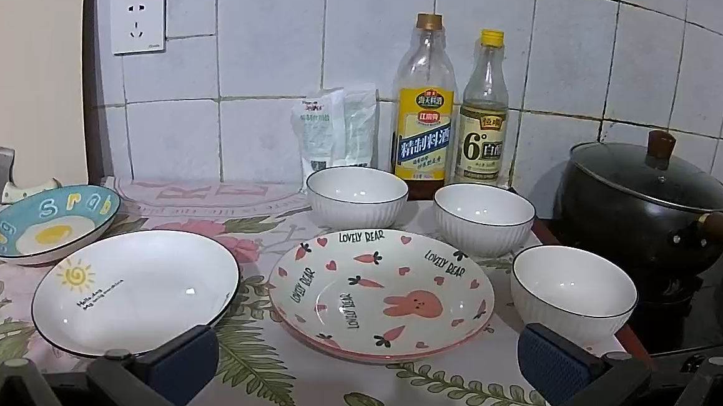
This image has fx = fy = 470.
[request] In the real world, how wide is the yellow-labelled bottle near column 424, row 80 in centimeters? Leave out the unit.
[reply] 7.6
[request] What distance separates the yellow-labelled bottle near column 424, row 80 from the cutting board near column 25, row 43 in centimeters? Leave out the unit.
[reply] 61.0
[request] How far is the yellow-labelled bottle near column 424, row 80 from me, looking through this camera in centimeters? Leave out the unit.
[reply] 59.9
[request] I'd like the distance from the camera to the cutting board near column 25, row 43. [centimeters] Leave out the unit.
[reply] 53.2
